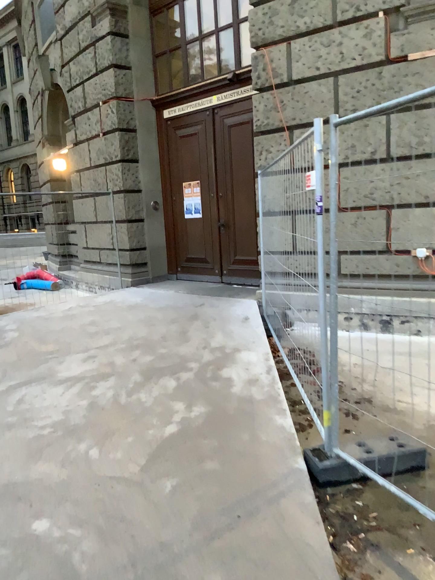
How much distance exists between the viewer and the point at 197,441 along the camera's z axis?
2.97 meters

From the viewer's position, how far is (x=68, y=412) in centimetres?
348

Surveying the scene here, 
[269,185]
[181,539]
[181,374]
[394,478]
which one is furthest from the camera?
[181,374]

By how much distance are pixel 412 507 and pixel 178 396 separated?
1.81m

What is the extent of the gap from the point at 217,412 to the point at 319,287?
1278mm

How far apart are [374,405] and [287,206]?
162cm

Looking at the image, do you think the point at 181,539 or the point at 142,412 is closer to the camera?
the point at 181,539

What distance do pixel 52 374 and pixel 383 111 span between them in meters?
3.41

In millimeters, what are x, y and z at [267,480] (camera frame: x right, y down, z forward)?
(270, 1045, 2555)

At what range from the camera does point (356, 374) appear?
3.99m

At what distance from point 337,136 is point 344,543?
6.41 ft

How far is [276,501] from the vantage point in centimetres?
239

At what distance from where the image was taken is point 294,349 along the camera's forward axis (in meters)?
3.73

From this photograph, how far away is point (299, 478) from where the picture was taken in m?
2.57

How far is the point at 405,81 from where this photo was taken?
2098mm

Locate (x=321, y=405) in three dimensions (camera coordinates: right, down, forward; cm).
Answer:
(61, 71, 279)

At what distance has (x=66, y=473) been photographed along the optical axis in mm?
2713

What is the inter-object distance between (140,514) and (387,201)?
1.88 meters

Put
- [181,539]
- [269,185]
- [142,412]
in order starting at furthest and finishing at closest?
[269,185] → [142,412] → [181,539]

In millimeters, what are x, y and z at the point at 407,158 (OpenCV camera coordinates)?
(816, -533, 2051)

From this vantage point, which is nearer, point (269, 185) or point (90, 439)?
point (90, 439)

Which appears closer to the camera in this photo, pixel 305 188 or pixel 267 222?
pixel 305 188

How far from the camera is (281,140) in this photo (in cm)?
327
